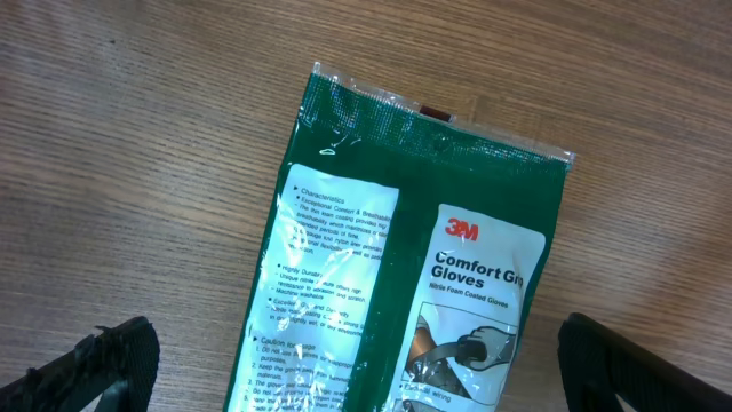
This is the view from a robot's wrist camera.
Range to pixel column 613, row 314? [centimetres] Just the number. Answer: 20.2
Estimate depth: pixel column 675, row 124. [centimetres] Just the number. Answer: 20.8
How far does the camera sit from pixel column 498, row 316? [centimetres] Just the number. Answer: 17.7
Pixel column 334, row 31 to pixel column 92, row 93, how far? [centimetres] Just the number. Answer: 11.4
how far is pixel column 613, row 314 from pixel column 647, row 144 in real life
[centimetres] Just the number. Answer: 9.6
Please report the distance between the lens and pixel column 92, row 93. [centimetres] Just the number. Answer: 16.5
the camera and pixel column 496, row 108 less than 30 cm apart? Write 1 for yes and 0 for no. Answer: 1
